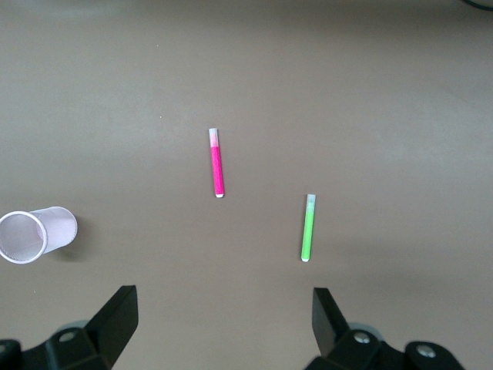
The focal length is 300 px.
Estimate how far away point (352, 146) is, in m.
0.573
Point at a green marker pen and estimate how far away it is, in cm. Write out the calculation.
Location: (310, 200)
Opposite edges: (304, 261), (311, 194)
Size in the image = sqrt((311 - 304)**2 + (261 - 194)**2) = 67 px
Real size ~ 13.2 cm
Depth = focal length * real size / size in the image = 300 * 13.2 / 67 = 59.1 cm
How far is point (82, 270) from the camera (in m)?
0.603
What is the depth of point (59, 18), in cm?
56.8
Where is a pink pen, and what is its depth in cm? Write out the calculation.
Location: (212, 131)
Opposite edges: (213, 128), (219, 197)
Size in the image = sqrt((219 - 213)**2 + (197 - 128)**2) = 69 px
Real size ~ 13.3 cm
Depth = focal length * real size / size in the image = 300 * 13.3 / 69 = 57.8 cm
